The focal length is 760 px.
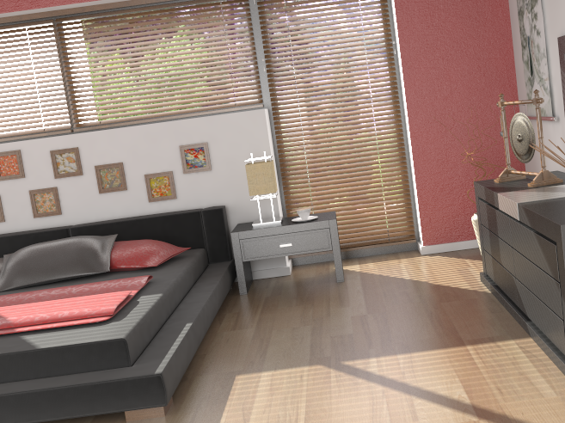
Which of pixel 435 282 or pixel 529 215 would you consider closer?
pixel 529 215

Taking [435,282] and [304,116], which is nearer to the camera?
[435,282]

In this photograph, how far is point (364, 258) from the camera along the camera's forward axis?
571cm

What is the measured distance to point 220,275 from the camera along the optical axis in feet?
16.0

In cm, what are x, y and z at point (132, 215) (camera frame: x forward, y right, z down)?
(552, -106, 3)

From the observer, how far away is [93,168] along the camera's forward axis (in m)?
5.49

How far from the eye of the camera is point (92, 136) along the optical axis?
17.9 ft

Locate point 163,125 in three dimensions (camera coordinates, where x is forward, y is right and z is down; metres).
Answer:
(5.42, -0.83, -0.61)

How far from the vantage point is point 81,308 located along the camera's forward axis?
3708 millimetres

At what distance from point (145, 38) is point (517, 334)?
3507 millimetres

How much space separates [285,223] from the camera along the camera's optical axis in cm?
514

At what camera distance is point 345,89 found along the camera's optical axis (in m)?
5.59

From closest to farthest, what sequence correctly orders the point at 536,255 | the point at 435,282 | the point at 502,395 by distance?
the point at 502,395
the point at 536,255
the point at 435,282

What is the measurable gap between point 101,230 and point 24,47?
1.54 m

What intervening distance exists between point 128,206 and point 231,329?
5.33 feet

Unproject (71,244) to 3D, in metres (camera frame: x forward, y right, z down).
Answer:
(4.86, -1.31, 0.21)

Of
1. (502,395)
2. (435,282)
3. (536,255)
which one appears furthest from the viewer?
(435,282)

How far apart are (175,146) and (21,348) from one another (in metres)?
2.38

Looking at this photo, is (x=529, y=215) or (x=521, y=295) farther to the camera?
(x=521, y=295)

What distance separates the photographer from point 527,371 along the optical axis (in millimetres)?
3009

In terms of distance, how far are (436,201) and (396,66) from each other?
3.41 ft

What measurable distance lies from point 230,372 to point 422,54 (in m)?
2.86

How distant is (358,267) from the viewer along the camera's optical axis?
17.7 feet
